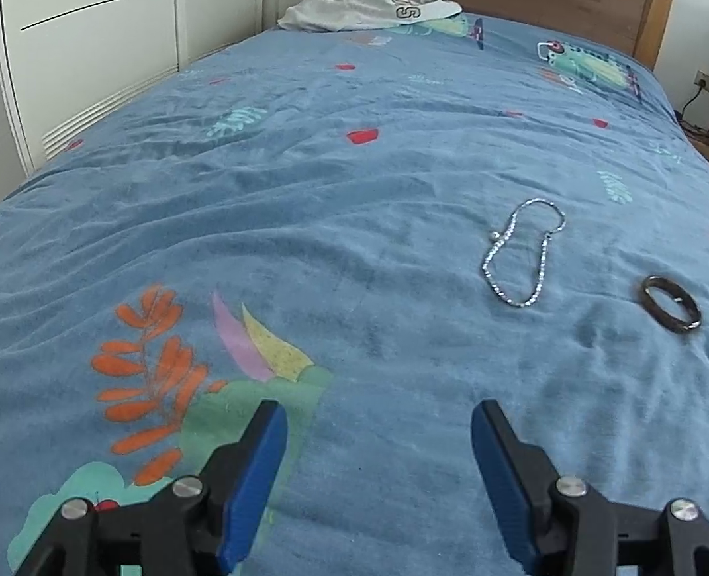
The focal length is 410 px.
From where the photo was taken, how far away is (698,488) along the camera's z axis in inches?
6.93

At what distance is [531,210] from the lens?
0.382 metres

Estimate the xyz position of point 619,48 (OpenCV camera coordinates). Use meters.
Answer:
(1.101, -1.040, 1.229)

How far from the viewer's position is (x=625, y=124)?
0.736 m

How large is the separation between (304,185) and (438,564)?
33.3 cm

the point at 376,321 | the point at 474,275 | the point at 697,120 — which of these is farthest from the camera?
the point at 697,120

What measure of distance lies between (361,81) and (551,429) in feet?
2.148

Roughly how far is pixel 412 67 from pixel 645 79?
956mm

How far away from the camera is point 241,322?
0.892 ft

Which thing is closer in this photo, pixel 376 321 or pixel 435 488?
pixel 435 488

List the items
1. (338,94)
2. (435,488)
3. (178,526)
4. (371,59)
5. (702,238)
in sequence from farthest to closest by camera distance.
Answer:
(371,59)
(338,94)
(702,238)
(435,488)
(178,526)

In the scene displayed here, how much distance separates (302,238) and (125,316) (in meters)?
0.153

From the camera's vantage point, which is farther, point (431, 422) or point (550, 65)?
point (550, 65)

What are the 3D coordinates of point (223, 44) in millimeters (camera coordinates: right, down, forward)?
(-568, -1031, 1437)

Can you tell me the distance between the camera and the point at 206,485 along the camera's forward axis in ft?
0.245

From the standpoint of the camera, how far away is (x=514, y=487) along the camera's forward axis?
7.5 cm

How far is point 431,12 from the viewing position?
112.2 centimetres

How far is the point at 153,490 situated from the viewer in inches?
7.47

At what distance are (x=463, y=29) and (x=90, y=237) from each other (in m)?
1.278

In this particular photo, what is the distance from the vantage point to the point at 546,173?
452 millimetres

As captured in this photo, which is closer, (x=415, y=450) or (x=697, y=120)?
(x=415, y=450)

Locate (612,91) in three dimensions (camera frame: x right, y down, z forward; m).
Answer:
(0.798, -0.631, 0.982)

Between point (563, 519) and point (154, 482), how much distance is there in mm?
213
